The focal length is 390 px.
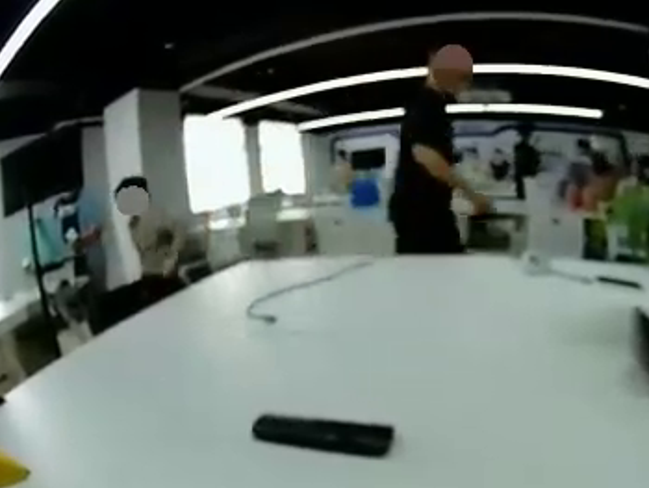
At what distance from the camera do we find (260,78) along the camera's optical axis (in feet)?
14.547

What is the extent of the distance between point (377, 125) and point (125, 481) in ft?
17.689

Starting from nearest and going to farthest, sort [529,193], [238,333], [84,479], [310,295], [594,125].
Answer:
[84,479] → [238,333] → [310,295] → [529,193] → [594,125]

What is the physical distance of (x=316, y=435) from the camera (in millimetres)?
348

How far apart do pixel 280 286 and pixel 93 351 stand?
494mm

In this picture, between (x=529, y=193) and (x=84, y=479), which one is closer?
(x=84, y=479)

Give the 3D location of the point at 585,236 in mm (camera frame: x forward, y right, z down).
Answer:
(2165, 1666, -131)

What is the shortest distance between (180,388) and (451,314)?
1.509 ft

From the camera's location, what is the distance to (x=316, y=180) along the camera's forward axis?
5.450m

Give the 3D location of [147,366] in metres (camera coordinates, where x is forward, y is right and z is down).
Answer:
(0.616, -0.318, 0.191)

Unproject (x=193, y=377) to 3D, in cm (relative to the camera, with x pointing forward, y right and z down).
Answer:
(54.3, -20.2, 18.7)

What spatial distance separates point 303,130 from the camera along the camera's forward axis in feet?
18.356

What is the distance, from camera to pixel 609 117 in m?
3.799

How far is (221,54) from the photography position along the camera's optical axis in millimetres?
3630

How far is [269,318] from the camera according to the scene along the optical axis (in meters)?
0.760

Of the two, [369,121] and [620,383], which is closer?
[620,383]

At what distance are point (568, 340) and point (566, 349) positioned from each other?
34 mm

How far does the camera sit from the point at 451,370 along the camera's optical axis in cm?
45.3

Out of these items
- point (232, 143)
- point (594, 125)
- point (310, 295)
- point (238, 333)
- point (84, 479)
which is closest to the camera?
point (84, 479)

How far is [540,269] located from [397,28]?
344.5 centimetres

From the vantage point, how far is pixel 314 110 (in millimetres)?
5513

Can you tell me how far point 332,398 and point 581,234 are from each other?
241.5 centimetres

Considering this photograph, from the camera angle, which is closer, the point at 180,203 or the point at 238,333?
the point at 238,333
